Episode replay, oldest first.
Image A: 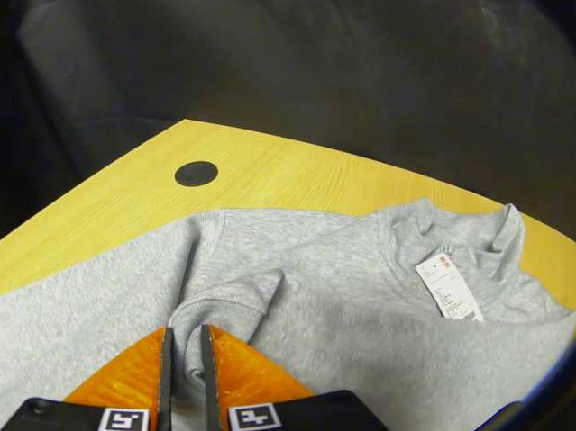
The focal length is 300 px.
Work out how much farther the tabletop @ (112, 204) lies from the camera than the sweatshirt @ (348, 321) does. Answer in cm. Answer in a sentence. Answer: The depth of the tabletop @ (112, 204) minus the depth of the sweatshirt @ (348, 321) comes out to 10.4 cm.
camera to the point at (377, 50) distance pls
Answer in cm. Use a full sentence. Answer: From where the picture was taken, the point at (377, 50) is about 26.5 cm away.
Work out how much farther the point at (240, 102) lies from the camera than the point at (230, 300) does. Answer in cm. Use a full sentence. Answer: Measured from the camera, the point at (240, 102) sits behind the point at (230, 300) by 22.3 cm.
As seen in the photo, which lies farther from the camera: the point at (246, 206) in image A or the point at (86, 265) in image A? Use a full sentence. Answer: Between the point at (246, 206) in image A and the point at (86, 265) in image A, the one lying at greater depth is the point at (246, 206) in image A.
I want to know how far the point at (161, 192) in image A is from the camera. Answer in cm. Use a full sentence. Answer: From where the picture was taken, the point at (161, 192) in image A is about 31.9 cm away.
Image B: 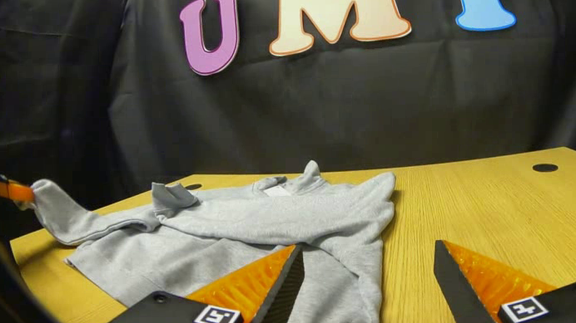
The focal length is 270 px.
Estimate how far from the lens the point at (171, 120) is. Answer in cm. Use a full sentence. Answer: The distance from the camera to the point at (171, 120) is 87.5 cm.
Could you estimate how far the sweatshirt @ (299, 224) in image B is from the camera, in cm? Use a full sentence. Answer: The z-distance from the camera to the sweatshirt @ (299, 224) in image B is 33.0 cm.
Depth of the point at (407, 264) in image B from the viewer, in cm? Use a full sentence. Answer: The distance from the camera to the point at (407, 264) in image B comes out to 23.0 cm.
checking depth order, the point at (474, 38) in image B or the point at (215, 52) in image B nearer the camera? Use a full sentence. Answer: Of the point at (474, 38) in image B and the point at (215, 52) in image B, the one in front from the camera's view is the point at (474, 38) in image B.
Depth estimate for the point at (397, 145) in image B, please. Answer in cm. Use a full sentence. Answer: In camera coordinates, the point at (397, 145) in image B has a depth of 59.0 cm.
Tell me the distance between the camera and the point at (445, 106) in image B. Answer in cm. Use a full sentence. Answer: The depth of the point at (445, 106) in image B is 51.3 cm.
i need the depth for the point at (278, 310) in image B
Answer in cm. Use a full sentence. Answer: The estimated depth of the point at (278, 310) in image B from the camera is 10.0 cm.
